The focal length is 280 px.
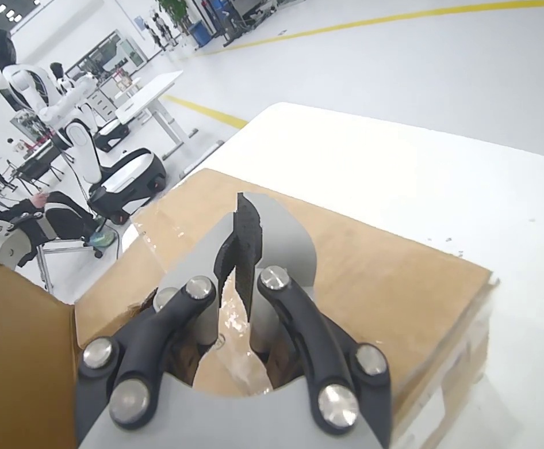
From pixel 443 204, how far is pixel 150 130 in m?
3.986

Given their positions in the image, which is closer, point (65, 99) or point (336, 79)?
point (65, 99)

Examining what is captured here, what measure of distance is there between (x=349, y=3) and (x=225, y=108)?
5.919 feet

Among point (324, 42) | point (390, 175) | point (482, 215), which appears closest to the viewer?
point (482, 215)

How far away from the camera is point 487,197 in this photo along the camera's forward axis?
0.321m

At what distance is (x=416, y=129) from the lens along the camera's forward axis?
0.437 meters

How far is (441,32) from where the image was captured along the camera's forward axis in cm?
170.1

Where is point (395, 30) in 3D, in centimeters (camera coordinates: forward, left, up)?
(201.3, -92.2, 143.8)

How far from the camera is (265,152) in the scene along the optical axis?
62.7 cm

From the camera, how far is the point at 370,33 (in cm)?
218.1

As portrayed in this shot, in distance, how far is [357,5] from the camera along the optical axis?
2.752 metres

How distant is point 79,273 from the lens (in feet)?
6.639

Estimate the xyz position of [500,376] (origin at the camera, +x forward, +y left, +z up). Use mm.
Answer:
(228, -184, -123)

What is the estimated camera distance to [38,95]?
4.899 ft

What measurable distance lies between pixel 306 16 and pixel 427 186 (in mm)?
3988

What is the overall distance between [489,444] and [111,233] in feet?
7.791

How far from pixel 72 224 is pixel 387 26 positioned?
265.7 centimetres

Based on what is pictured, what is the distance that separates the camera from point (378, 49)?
1962 millimetres

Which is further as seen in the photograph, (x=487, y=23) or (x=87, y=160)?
(x=87, y=160)

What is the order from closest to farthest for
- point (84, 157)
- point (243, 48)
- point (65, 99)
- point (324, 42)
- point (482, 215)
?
point (482, 215)
point (65, 99)
point (84, 157)
point (324, 42)
point (243, 48)

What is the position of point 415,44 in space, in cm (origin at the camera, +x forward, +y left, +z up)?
(176.9, -93.1, 116.5)

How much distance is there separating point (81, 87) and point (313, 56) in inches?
76.55

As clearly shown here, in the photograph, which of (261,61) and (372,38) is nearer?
(372,38)
